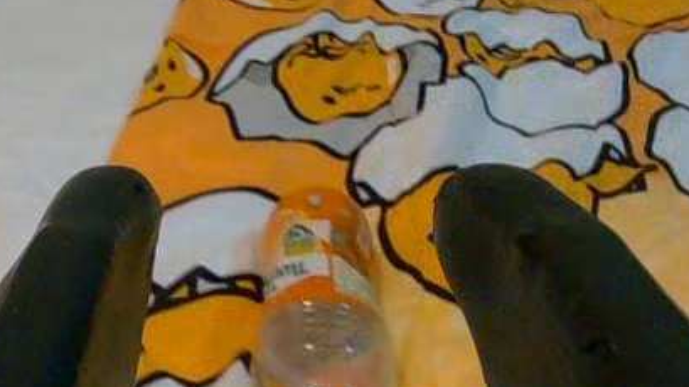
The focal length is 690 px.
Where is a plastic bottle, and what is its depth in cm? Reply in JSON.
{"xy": [325, 360], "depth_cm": 26.5}
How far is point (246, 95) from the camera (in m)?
0.532
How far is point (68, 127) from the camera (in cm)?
53.4
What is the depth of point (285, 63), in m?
0.572
